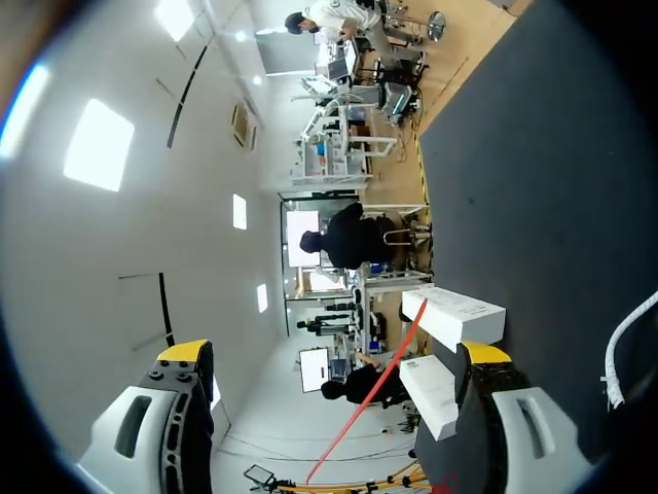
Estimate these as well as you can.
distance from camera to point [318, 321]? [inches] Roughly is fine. 166
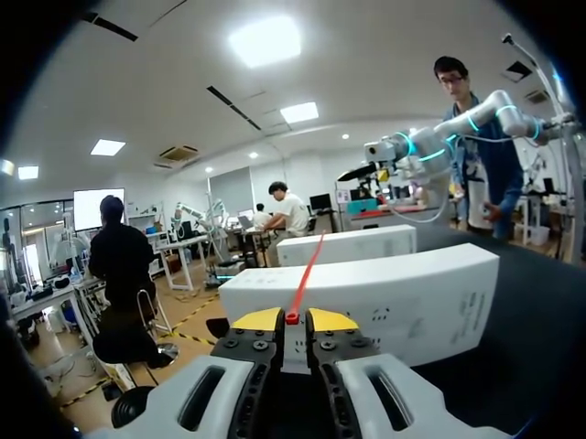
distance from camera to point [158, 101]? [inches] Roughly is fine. 62
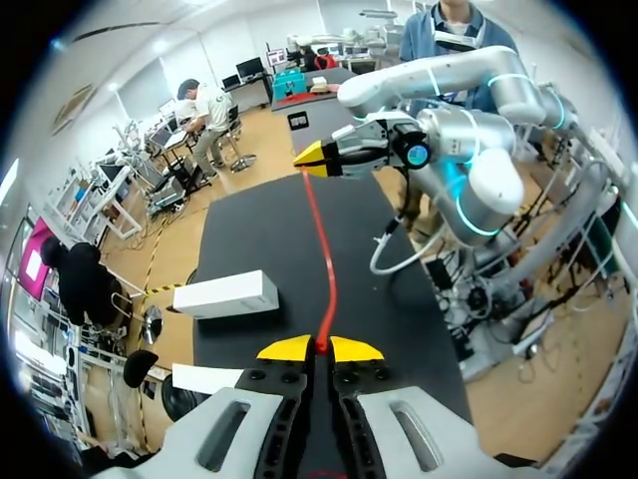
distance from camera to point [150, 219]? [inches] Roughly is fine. 89
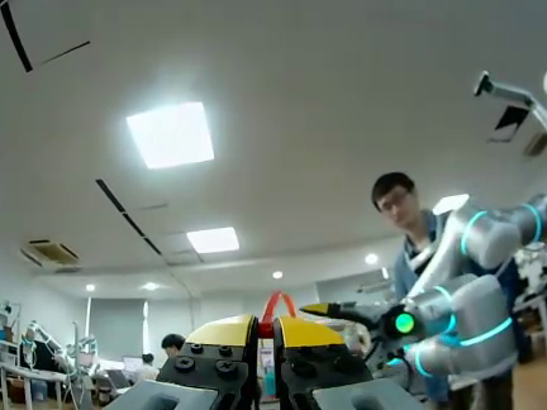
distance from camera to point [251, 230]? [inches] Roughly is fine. 133
